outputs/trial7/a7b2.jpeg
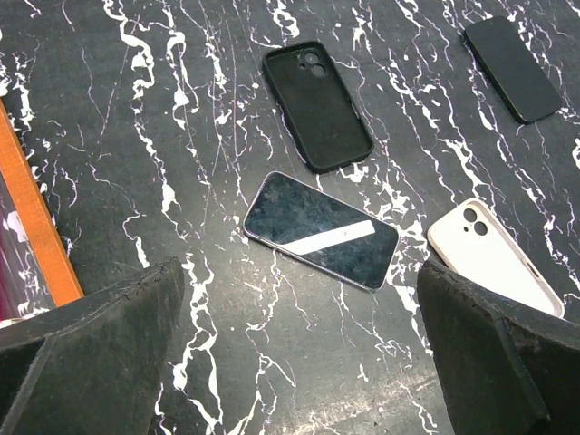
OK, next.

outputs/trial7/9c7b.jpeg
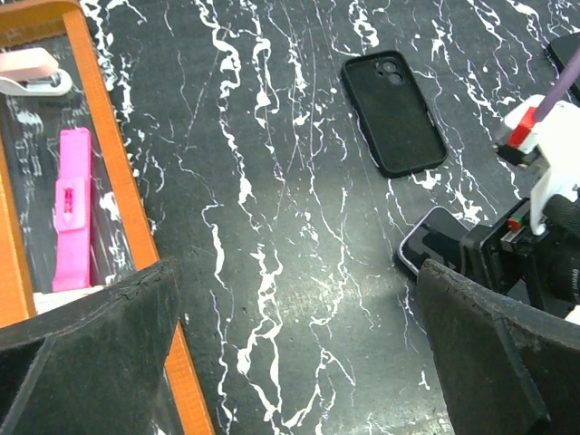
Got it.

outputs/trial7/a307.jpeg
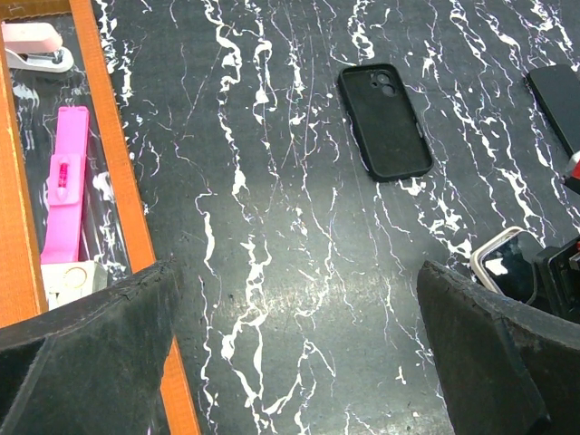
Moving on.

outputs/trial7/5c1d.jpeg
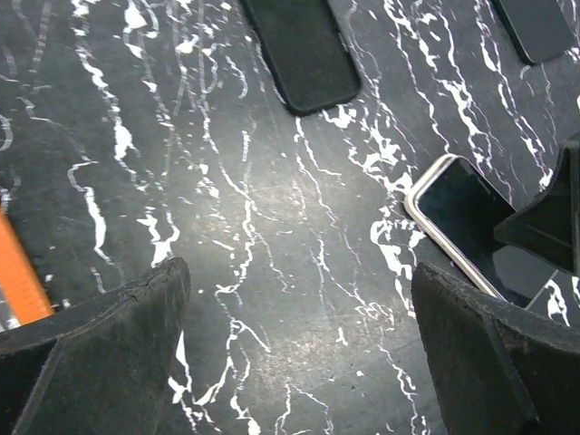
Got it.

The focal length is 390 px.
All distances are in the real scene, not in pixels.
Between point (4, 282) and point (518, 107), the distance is 48.4 cm.
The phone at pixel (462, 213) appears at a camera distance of 35.8 cm.
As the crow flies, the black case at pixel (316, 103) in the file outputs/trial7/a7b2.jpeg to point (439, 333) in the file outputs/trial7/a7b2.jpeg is 34.7 cm.
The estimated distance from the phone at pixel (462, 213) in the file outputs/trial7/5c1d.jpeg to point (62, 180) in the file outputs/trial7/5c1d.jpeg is 34.2 cm.
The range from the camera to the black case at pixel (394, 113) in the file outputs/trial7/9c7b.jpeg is 43.0 cm.
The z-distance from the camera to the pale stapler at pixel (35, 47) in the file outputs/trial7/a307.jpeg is 37.4 cm.
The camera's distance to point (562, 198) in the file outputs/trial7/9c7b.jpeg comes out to 22.7 cm.
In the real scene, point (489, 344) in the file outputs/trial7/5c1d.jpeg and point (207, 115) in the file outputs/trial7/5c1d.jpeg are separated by 30.4 cm, point to point.
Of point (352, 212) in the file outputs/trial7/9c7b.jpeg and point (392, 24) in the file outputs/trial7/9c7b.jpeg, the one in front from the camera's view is point (352, 212) in the file outputs/trial7/9c7b.jpeg.
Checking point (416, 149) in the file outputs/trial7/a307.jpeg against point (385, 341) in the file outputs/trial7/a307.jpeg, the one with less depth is point (385, 341) in the file outputs/trial7/a307.jpeg.
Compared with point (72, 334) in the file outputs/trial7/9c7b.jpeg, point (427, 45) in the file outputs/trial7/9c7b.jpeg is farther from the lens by 38.6 cm.
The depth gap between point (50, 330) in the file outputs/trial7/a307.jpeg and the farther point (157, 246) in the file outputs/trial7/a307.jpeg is 28.9 cm.
